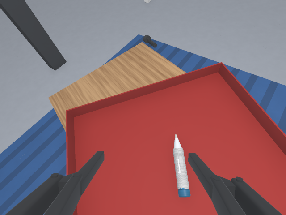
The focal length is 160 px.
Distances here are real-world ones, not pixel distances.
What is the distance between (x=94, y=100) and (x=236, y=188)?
0.293 metres

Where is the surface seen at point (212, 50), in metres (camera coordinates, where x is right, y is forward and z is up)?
(0.600, 1.344, 0.489)

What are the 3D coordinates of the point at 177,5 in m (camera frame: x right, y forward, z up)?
(0.402, 1.817, 1.174)

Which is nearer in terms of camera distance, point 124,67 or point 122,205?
point 122,205

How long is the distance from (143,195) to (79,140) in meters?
0.145

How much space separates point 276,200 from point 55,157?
0.336 meters

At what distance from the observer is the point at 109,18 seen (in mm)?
1862

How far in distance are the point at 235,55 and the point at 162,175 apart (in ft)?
4.528

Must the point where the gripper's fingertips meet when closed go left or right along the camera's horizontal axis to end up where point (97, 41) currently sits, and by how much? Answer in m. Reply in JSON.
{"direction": "left", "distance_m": 0.474}

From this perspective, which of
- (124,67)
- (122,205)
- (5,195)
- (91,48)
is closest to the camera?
(122,205)

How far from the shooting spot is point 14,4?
41.04 inches

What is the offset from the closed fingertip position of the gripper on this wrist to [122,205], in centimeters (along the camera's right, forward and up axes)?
(-3.2, 6.1, -8.7)

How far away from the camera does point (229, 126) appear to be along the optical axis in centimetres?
26.1

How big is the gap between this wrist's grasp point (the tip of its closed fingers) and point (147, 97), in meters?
0.171

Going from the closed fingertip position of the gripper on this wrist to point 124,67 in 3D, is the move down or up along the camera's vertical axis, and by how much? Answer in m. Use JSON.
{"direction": "up", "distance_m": 0.145}

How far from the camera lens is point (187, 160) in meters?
0.241

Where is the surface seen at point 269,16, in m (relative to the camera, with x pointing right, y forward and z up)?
(1.204, 1.489, 0.860)

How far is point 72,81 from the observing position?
136.5cm

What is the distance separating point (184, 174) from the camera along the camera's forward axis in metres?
0.217

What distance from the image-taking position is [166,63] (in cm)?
36.6

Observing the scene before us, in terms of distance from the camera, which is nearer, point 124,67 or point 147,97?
point 147,97

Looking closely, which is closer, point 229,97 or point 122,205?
point 122,205

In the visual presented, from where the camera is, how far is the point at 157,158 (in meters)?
0.249

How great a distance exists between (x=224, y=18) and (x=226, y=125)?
1723 millimetres

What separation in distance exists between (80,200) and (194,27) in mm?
1723

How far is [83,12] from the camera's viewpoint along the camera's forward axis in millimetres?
2044

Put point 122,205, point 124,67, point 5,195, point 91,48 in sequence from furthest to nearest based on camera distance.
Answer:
point 91,48, point 124,67, point 5,195, point 122,205
